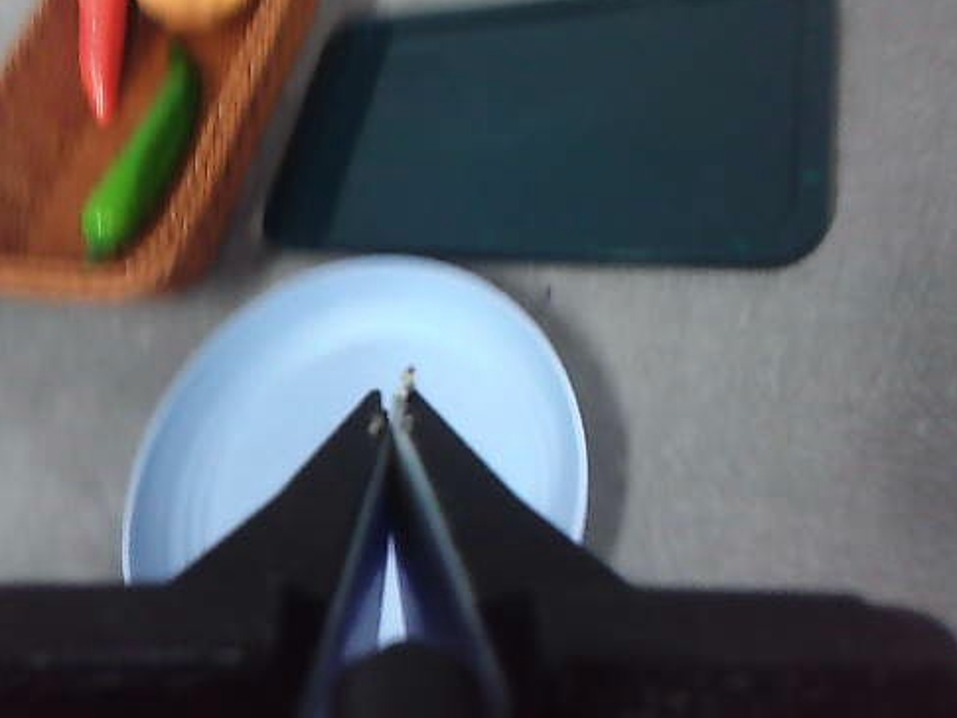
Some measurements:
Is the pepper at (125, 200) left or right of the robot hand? For the pepper at (125, 200), it's left.
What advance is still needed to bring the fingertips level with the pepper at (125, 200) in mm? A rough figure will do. 332 mm or so.
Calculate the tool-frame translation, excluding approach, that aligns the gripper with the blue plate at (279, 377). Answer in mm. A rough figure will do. Move the gripper 53 mm left and 139 mm down.
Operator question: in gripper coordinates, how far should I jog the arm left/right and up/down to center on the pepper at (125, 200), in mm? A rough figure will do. In gripper coordinates, pointing the fingers straight at the pepper at (125, 200) calls for a shift of 140 mm left and 77 mm down.
